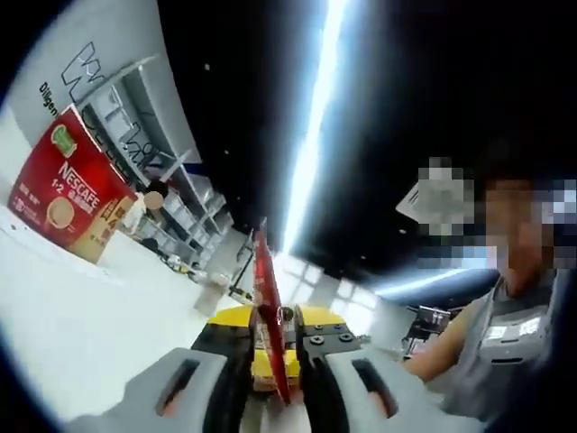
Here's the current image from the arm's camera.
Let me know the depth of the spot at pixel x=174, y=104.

approx. 217.6 cm

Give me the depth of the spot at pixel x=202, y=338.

approx. 6.6 cm

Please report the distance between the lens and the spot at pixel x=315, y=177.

approx. 251.3 cm

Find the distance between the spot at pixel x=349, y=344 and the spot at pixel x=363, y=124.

approx. 196.1 cm

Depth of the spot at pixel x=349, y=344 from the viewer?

approx. 6.4 cm

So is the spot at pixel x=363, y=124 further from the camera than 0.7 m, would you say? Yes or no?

yes

